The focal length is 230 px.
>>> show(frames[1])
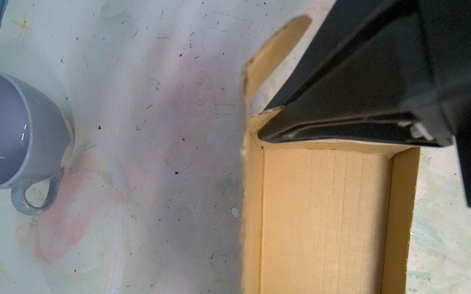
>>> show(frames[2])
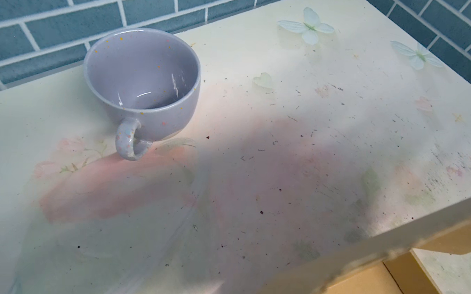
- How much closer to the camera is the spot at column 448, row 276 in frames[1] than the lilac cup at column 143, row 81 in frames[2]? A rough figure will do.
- 0.09 meters.
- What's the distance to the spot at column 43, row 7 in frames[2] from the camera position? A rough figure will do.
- 0.33 meters.
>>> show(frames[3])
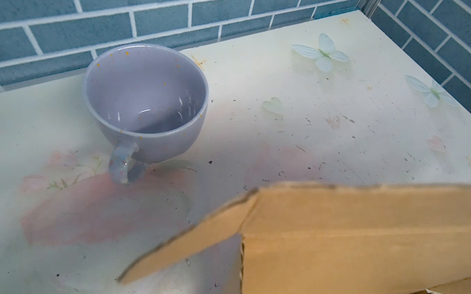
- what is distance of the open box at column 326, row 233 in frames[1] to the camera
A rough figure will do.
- 0.25 meters.
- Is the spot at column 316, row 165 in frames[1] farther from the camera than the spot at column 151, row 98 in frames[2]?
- No.
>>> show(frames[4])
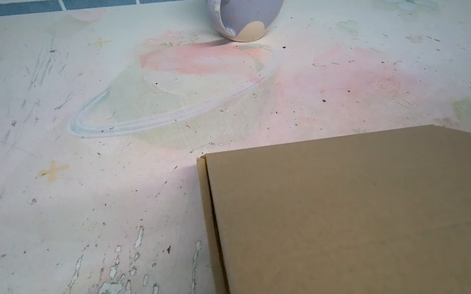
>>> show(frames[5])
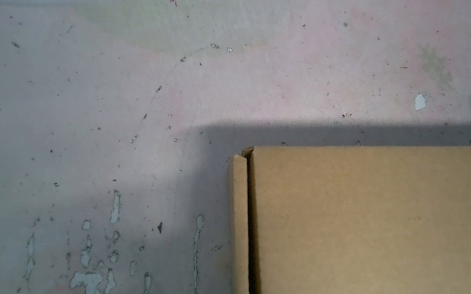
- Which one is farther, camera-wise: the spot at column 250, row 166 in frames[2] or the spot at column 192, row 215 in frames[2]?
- The spot at column 250, row 166 in frames[2].
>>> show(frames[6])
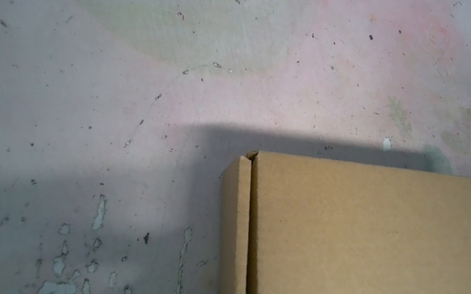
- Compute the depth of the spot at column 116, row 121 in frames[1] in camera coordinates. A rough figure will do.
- 0.32 meters.
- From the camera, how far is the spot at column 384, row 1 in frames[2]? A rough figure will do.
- 0.66 meters.
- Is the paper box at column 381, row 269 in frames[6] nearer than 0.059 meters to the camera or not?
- No.
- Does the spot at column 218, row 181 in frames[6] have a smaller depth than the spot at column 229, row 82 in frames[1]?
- Yes.
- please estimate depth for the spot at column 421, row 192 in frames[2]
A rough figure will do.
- 0.34 meters.
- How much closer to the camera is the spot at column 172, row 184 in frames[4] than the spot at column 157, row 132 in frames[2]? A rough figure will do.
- 0.06 meters.
